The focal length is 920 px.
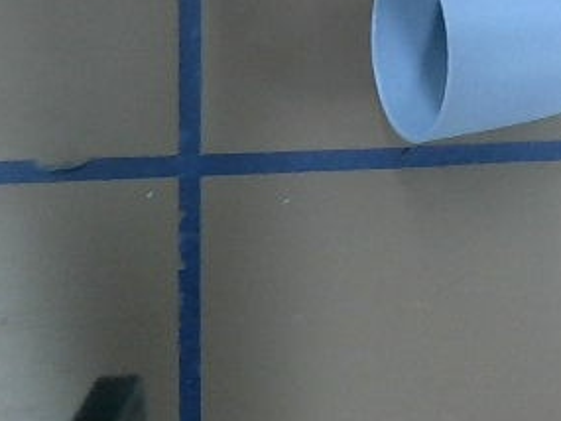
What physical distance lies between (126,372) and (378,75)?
6.89 inches

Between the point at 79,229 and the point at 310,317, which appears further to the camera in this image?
the point at 310,317

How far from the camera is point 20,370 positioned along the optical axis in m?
0.414

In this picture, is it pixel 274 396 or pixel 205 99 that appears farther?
pixel 274 396

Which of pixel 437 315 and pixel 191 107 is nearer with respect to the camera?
pixel 191 107

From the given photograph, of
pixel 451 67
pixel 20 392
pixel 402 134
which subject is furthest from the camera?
pixel 20 392

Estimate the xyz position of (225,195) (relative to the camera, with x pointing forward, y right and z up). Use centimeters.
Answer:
(41.5, -2.4, 0.7)

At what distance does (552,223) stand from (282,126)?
5.80 inches

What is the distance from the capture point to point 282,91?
16.13 inches

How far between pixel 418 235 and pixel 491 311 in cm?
5.8

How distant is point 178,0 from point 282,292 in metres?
0.140

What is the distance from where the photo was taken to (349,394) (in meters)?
0.450

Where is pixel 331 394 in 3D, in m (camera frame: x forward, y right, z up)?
(0.448, 0.025, -0.089)

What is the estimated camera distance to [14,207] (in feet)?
1.304

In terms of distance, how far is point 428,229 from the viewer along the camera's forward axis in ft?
1.441

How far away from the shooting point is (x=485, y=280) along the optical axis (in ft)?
1.483

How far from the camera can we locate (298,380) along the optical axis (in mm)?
442

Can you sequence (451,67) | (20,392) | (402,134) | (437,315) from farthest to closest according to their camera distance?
(437,315) → (20,392) → (402,134) → (451,67)

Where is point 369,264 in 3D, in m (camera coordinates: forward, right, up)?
(0.437, 0.042, -0.026)

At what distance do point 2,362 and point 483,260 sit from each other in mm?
226

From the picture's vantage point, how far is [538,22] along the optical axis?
35.5 centimetres

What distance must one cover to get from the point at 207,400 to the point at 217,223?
84 mm

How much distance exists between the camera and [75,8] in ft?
1.260
